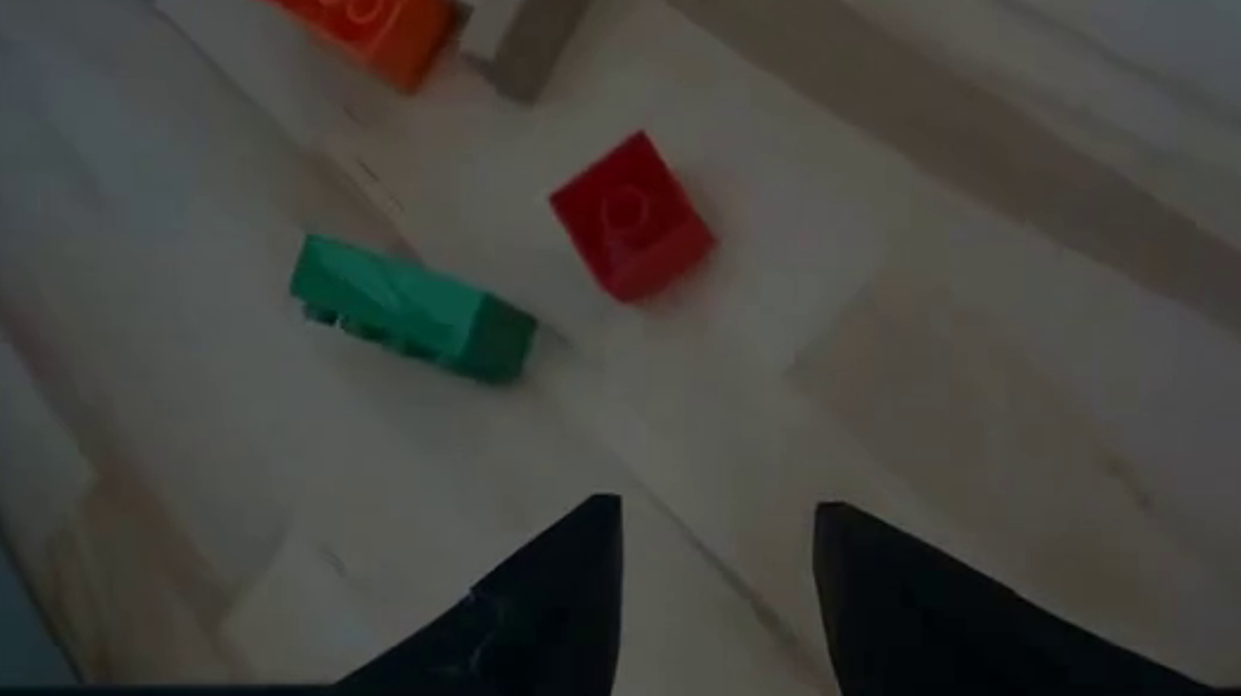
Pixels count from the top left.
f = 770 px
Determine the length of the green brick. Roughly is fine. Tell me briefly. Answer: The object referred to as the green brick is roughly 7 centimeters long.
